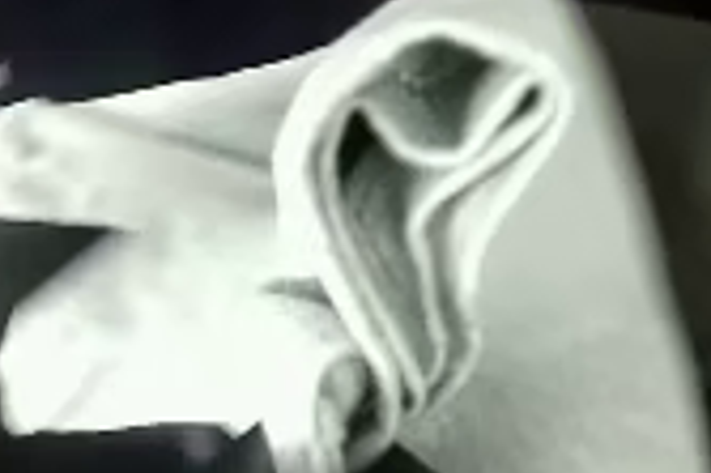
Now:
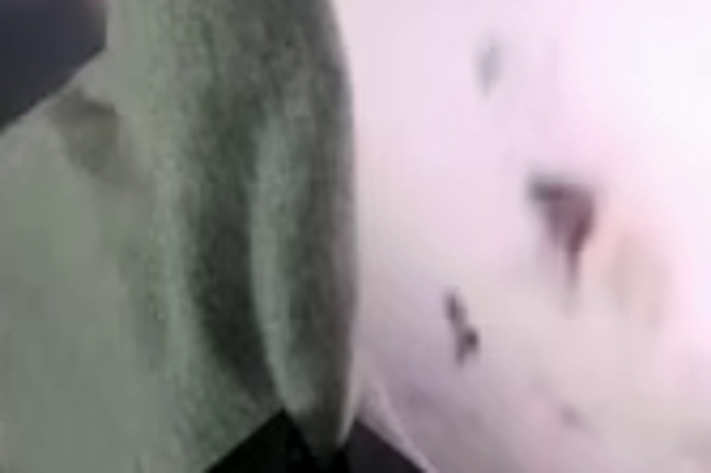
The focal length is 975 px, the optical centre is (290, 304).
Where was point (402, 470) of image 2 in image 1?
on the gripper
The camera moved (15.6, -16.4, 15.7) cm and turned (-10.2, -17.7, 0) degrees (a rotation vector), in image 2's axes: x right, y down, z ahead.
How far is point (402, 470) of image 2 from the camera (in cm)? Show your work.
Same point in image 1: it moves with the camera, so can't triangulate
Depth ≈ 13.4 cm
